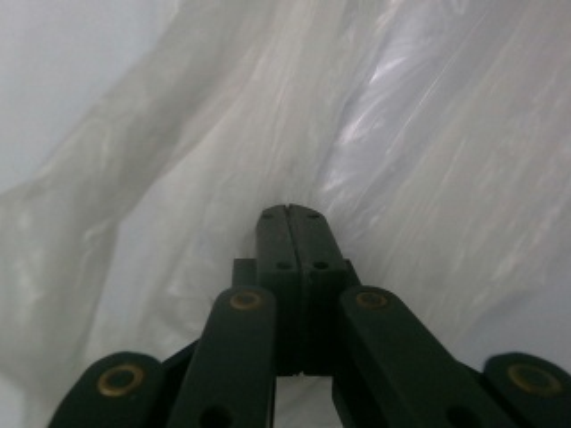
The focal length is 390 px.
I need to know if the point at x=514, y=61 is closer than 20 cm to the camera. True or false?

True.

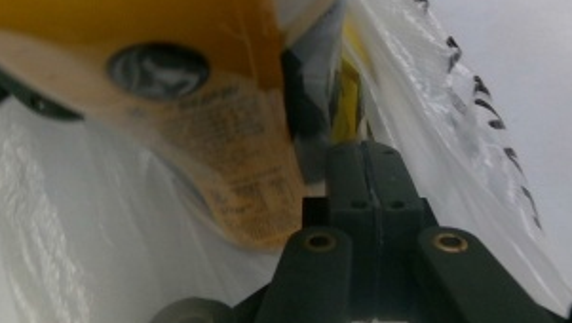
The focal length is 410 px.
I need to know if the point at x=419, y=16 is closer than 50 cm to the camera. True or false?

True.

